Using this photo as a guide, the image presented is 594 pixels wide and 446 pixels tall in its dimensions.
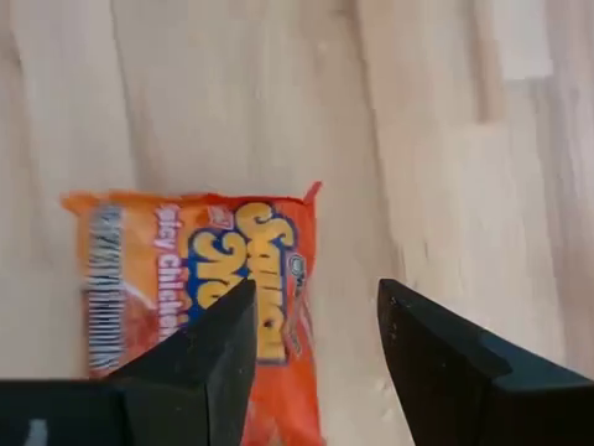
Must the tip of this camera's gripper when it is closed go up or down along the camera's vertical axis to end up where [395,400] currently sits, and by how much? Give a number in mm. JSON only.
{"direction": "down", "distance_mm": 85}

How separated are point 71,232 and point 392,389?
0.639 ft

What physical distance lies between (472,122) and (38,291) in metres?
0.260

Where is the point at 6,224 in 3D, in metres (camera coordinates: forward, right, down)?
(0.184, -0.137, 0.001)

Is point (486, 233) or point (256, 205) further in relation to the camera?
point (486, 233)

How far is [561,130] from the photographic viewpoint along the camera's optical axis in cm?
27.1

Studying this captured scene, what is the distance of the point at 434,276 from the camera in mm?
244

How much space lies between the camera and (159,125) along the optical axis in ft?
0.666

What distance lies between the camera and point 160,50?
0.204m

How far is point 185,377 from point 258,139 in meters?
0.173

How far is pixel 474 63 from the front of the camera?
0.254 m

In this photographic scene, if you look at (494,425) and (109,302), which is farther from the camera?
(109,302)

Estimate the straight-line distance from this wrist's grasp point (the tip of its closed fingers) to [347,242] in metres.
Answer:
0.122

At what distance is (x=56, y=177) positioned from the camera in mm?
190

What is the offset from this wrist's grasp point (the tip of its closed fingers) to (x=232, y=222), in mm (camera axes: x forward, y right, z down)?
(69, -36, -19)

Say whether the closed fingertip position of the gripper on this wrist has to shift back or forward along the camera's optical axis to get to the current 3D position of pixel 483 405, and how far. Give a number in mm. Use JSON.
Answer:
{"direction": "back", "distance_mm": 48}

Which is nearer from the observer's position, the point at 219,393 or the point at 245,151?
the point at 219,393

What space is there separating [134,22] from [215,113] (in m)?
0.060

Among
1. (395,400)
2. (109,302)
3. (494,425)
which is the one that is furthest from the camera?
(395,400)

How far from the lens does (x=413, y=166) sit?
0.242 meters

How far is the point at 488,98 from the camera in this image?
256 millimetres

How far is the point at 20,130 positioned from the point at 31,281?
72 mm

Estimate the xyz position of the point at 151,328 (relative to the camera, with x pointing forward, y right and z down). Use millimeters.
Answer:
(168, -62, 45)

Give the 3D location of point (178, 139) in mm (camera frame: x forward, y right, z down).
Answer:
(206, -61, -43)

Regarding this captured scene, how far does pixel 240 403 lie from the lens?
82 millimetres

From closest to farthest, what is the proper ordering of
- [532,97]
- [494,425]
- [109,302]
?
[494,425]
[109,302]
[532,97]
